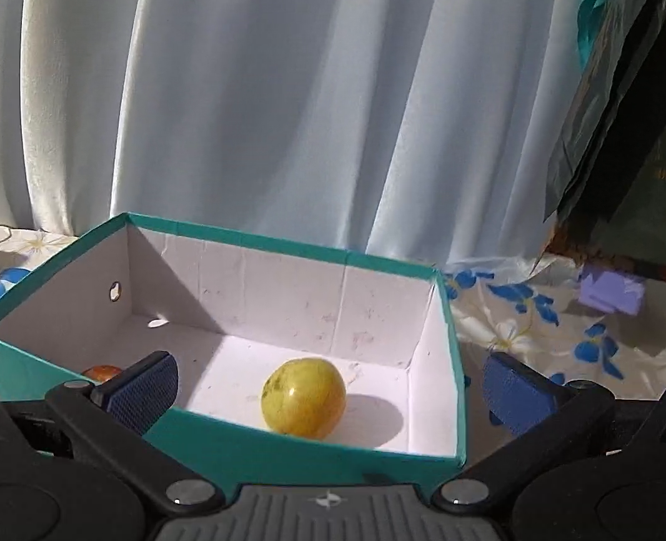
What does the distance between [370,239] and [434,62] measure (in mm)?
252

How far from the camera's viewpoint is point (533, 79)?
52.2 cm

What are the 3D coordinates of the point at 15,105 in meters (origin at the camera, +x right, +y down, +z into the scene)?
(-0.423, -0.213, 0.486)

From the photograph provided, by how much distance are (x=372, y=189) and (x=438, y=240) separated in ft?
0.393

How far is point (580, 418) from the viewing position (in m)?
0.074

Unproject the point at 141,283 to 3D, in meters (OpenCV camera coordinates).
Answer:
(-0.185, 0.014, 0.425)

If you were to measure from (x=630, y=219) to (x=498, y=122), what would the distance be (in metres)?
0.230

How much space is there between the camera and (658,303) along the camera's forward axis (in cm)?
56.6

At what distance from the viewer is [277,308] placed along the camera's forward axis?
0.416m

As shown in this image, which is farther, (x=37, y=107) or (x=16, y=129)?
(x=16, y=129)

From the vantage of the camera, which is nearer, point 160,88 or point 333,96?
point 160,88

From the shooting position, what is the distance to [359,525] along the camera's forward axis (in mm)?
52

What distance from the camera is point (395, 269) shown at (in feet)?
1.264

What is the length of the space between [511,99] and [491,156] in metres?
0.080

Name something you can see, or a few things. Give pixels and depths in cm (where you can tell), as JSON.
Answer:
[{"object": "red apple", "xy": [100, 372]}, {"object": "yellow-green pear", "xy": [302, 398], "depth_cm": 31.4}]

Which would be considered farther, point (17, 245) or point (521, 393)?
point (17, 245)

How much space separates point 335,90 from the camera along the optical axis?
0.530 m

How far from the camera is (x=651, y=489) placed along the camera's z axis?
50 millimetres
